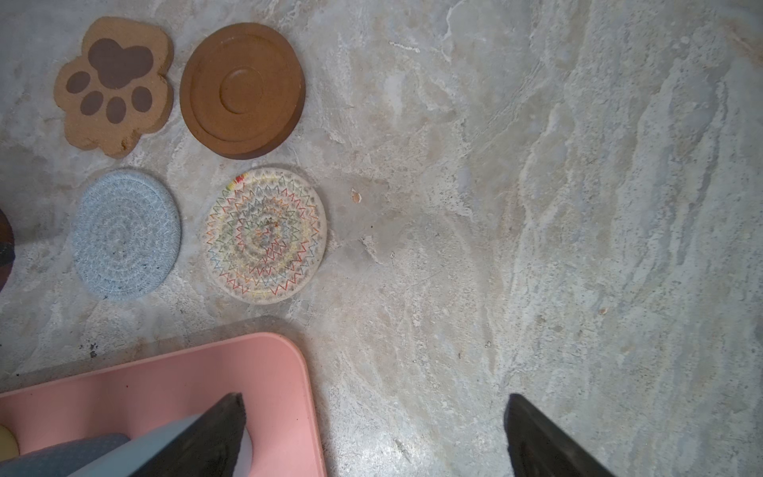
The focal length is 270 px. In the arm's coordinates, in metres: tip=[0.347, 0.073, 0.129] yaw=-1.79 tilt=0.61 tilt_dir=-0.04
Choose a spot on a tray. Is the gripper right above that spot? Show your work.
Tray: at (206, 371)
Going straight down, the gripper lands at: (383, 346)
Gap right in the image ≈ -0.145 m
Gap up in the image ≈ -0.019 m
Image right, in the arm's axes = (cos(yaw), sin(yaw)) = (cos(-1.79), sin(-1.79)) = (-0.217, -0.976)
Image up, in the arm's axes = (-sin(yaw), cos(yaw)) = (0.976, -0.217)
Move = gap right × image right + gap up × image up = -0.145 × (-0.217, -0.976) + (-0.019) × (0.976, -0.217) = (0.013, 0.146) m
Goal = tip + move = (0.347, 0.073) + (0.013, 0.146) = (0.360, 0.219) m
Distance to move = √(0.013² + 0.146²) = 0.147 m
Lined up (within 0.02 m)? 0.147 ≥ 0.02, so no
